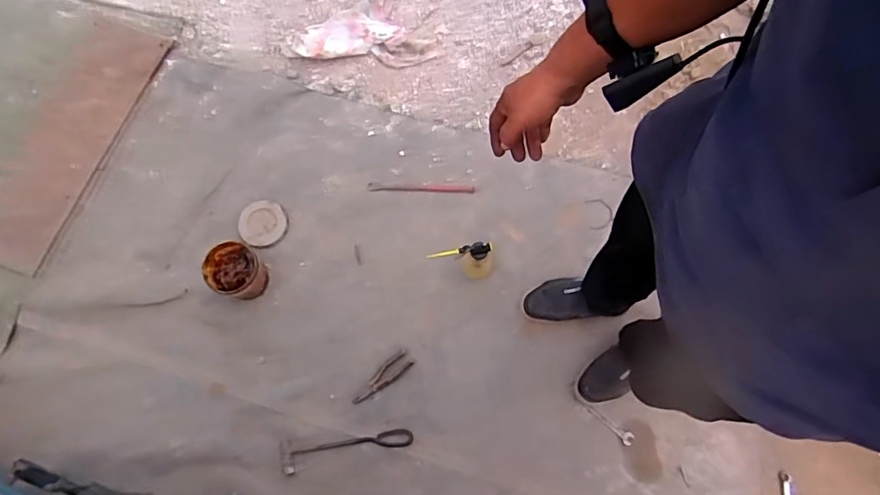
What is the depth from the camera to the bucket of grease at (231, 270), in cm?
124.4
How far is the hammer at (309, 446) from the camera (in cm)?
118.8
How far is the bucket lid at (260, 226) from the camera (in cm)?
132.1
